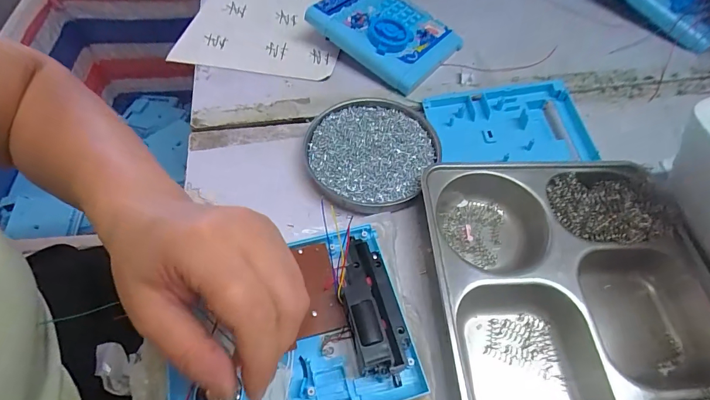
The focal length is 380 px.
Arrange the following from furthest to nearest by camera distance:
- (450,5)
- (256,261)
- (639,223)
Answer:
(450,5) → (639,223) → (256,261)

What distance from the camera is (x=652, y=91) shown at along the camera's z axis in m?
0.471

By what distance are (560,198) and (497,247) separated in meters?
0.073

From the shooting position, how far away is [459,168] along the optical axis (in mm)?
353

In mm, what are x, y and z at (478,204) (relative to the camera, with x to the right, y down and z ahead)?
(120, 5, 367)

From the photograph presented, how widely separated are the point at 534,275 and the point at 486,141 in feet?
0.547

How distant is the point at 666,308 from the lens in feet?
1.031

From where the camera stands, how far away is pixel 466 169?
354mm

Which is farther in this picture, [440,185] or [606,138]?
[606,138]

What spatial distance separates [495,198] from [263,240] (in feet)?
0.826

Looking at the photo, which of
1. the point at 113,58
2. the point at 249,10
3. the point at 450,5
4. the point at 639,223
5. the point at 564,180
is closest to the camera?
the point at 639,223

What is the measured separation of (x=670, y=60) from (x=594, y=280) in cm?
35.1

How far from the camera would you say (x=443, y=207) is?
14.31 inches

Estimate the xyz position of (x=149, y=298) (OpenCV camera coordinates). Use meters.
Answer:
(-0.095, 0.046, 0.175)

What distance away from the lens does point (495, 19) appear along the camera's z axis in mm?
651

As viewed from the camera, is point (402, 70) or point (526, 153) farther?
point (402, 70)

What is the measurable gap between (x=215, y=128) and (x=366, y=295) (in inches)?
10.52

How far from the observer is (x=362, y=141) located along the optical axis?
40.3cm

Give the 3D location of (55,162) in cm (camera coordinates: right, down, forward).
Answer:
(-22.4, -2.8, 28.2)

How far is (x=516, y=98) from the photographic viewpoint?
1.416ft

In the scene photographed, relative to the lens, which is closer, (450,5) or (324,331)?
(324,331)

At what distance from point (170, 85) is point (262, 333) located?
1302mm

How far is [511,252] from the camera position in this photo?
0.335 meters
